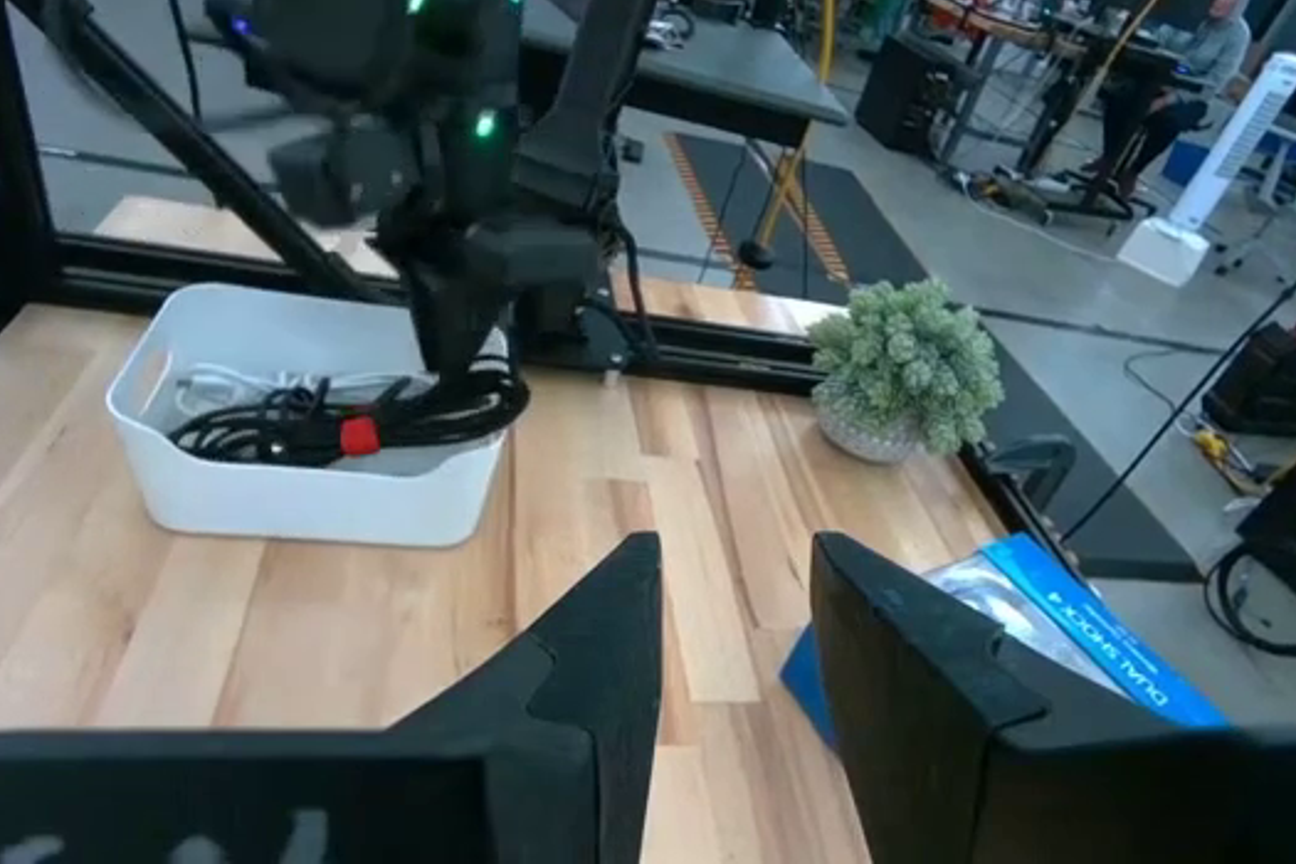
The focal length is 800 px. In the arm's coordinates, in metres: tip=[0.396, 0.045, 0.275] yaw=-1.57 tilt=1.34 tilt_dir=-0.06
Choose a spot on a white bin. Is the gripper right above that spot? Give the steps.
White bin: pixel (292, 480)
Where the gripper would land: below the picture
Offset right in the picture ≈ -0.162 m
Offset up in the picture ≈ 0.252 m
Picture right, in the arm's axes = (cos(yaw), sin(yaw)) = (cos(-1.57), sin(-1.57)) = (0.001, -1.000)
Picture up, in the arm's axes = (-sin(yaw), cos(yaw)) = (1.000, 0.001)
Move = offset right × picture right + offset up × picture up = -0.162 × (0.001, -1.000) + 0.252 × (1.000, 0.001) = (0.252, 0.162) m
Target = tip + move = (0.396, 0.045) + (0.252, 0.162) = (0.648, 0.207) m
Length of the move = √(0.252² + 0.162²) = 0.300 m
Lined up (within 0.02 m)? 0.300 ≥ 0.02, so no
